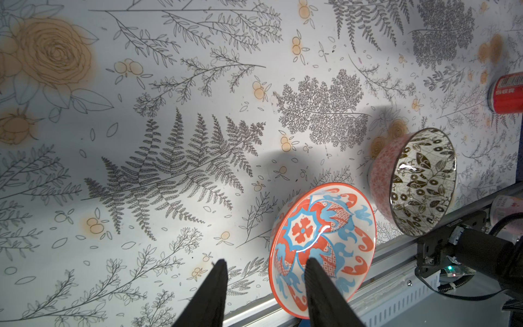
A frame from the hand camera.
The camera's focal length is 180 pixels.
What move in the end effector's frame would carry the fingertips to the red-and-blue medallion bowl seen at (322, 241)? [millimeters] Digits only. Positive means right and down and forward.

71, 91, 96

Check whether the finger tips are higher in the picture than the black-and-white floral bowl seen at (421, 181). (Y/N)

N

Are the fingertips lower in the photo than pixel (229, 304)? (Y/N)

N

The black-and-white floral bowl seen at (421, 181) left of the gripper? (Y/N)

N

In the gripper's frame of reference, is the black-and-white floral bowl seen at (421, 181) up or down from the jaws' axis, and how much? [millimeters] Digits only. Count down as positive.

47

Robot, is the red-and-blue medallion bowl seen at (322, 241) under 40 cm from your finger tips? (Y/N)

Y

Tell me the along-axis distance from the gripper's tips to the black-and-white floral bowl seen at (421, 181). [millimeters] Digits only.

152

